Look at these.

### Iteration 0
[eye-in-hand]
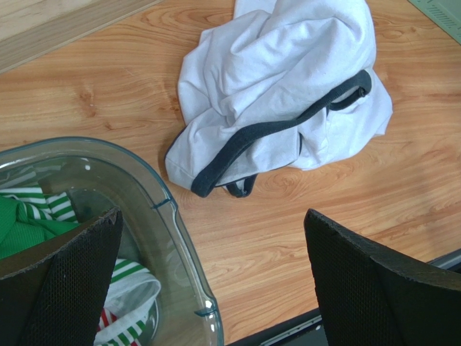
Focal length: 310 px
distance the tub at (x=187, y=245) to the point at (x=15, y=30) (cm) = 22.2
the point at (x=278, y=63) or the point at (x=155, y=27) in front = point at (x=278, y=63)
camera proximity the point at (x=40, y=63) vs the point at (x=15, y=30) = point at (x=15, y=30)
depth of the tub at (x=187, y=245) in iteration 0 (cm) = 25.6
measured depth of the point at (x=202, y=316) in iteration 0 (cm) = 25.5

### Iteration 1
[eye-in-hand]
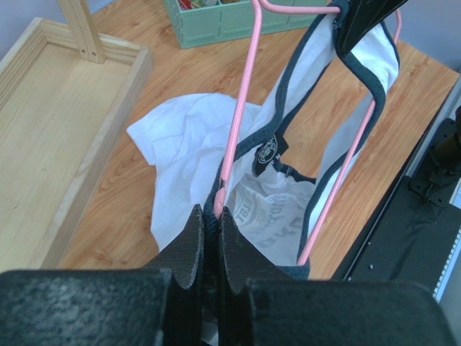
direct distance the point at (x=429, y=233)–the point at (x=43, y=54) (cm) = 79.2
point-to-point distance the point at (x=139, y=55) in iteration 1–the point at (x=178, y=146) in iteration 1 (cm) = 19.9

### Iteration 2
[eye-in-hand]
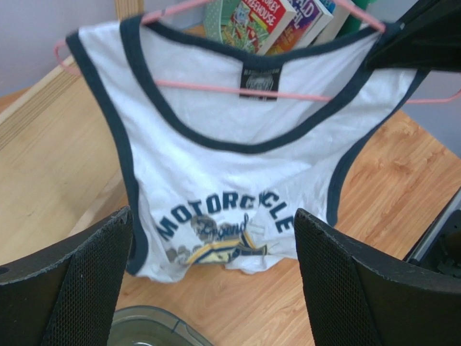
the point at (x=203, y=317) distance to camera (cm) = 46.0
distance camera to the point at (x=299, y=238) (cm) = 13.8
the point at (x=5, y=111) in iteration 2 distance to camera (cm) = 49.8
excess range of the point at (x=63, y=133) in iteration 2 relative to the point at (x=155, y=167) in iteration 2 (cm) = 21.0
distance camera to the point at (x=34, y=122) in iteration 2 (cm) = 55.0
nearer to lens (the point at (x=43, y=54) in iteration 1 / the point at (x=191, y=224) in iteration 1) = point at (x=191, y=224) in iteration 1
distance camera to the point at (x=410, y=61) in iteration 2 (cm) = 27.3
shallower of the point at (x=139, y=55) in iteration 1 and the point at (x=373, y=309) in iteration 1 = point at (x=373, y=309) in iteration 1
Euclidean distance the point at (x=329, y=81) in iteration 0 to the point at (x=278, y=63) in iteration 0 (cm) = 4.9
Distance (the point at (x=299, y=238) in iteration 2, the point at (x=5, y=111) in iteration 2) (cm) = 55.9
